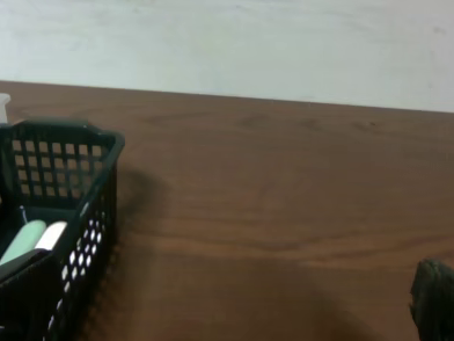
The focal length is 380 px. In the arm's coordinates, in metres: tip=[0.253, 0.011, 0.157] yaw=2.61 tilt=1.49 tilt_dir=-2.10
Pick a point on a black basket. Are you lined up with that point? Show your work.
Black basket: pixel (16, 218)
Going straight down, the gripper lands: below the picture
Offset right in the picture: about -0.203 m
Offset up in the picture: about 0.205 m
Picture right, in the arm's axes = (cos(yaw), sin(yaw)) = (cos(2.61), sin(2.61)) = (-0.862, 0.507)
Picture up, in the arm's axes = (-sin(yaw), cos(yaw)) = (-0.507, -0.862)
Move = offset right * picture right + offset up * picture up = -0.203 * (-0.862, 0.507) + 0.205 * (-0.507, -0.862) = (0.071, -0.280) m
New position = tip + move = (0.253, 0.011) + (0.071, -0.280) = (0.324, -0.269) m
Length of the move = sqrt(0.071^2 + (-0.280)^2) = 0.289 m
Lined up (within 0.02 m)? 0.289 >= 0.02, so no
